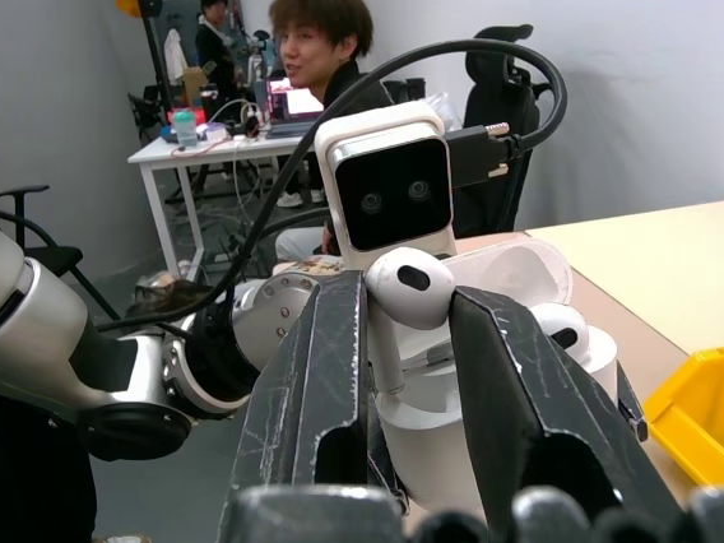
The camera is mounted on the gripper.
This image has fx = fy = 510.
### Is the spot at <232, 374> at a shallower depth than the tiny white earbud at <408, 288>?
No.

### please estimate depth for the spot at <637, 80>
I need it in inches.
38.0 inches.

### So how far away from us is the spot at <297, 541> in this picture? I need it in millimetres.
43 millimetres.

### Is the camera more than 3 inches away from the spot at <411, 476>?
Yes.

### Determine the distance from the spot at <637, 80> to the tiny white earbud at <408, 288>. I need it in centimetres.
109.2 centimetres.

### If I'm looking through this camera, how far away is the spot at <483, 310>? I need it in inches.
3.2 inches.

